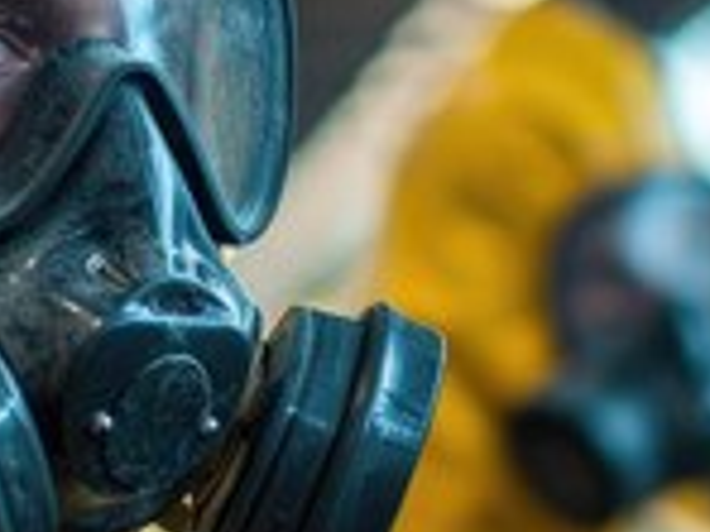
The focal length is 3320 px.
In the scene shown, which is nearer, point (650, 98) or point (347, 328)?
point (347, 328)

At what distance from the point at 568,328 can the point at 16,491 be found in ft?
8.04

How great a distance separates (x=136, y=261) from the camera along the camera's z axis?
1718mm

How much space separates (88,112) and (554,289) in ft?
7.85

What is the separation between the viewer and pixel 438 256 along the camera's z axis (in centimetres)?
410

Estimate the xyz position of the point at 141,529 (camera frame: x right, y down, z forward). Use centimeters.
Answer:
(-12, 14, 182)

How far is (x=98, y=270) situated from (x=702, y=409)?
2.39 m

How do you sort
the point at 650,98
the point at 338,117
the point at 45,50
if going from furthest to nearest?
the point at 338,117 → the point at 650,98 → the point at 45,50

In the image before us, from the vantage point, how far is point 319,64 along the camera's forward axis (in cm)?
2643

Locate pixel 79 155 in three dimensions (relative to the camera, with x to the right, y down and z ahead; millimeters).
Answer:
(-143, -57, 1719)

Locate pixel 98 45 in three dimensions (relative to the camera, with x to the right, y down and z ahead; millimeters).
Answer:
(-136, -117, 1759)

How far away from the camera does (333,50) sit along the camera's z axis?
988 inches

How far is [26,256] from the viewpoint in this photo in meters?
1.71

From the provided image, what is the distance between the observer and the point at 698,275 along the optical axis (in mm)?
4095

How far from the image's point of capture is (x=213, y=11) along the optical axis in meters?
1.84

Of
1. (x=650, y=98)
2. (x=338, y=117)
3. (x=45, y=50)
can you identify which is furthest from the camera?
(x=338, y=117)

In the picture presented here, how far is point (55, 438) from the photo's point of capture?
5.55ft

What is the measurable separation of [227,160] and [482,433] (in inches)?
85.7

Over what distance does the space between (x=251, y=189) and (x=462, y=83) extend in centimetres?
239

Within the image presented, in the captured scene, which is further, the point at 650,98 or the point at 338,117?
the point at 338,117

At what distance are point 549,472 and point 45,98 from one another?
2.22 metres

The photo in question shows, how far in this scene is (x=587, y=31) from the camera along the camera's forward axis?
14.2 ft
